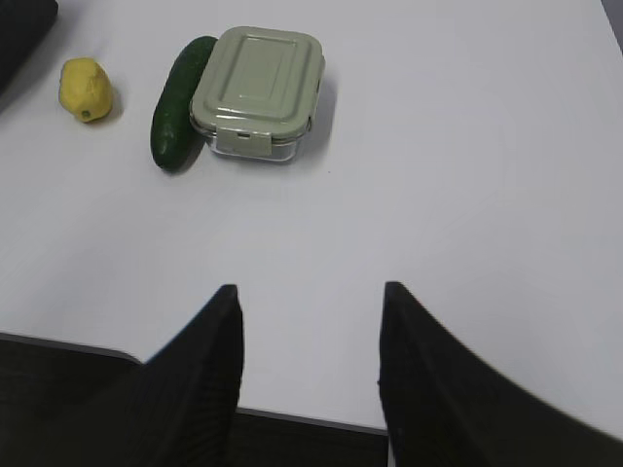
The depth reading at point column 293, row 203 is 42 cm.
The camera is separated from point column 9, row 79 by 49 cm.
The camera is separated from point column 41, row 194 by 41 cm.
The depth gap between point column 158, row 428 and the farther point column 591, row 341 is 29 cm.
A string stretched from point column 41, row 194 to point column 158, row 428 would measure 41 cm.
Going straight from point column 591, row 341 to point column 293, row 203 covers 25 cm.
